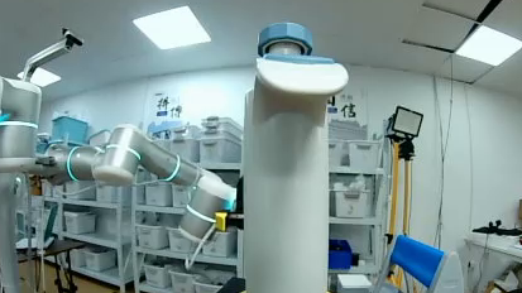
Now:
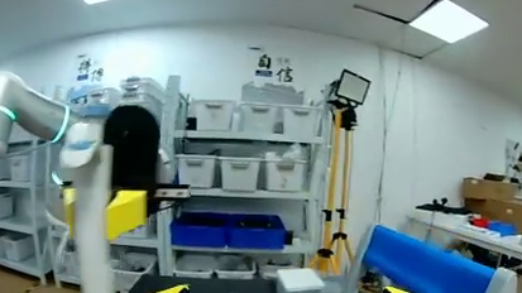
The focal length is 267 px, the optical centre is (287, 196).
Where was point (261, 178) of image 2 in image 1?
[330, 206]
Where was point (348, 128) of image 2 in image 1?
[407, 158]
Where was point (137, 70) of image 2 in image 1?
[210, 107]
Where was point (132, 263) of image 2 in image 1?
[211, 278]
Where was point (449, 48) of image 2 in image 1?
[495, 71]
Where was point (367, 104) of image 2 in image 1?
[423, 134]
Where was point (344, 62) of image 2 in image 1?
[401, 94]
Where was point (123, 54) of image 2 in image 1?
[195, 93]
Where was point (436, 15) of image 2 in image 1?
[477, 42]
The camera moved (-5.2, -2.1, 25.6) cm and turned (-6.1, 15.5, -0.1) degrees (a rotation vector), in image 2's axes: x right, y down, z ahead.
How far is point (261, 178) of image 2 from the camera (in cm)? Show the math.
Match in image 1: (330, 206)
Lens distortion: small
Corrected for the turn = (330, 206) rotated by (6.1, -15.5, 0.1) degrees = (257, 177)
Parallax in x = 257 − 261 = -4 px, too small to triangulate
Estimated depth ≈ 198.1 cm
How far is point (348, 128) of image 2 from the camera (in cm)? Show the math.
Match in image 1: (407, 158)
Lens distortion: too large to triangulate
Estimated depth ≈ 206.9 cm
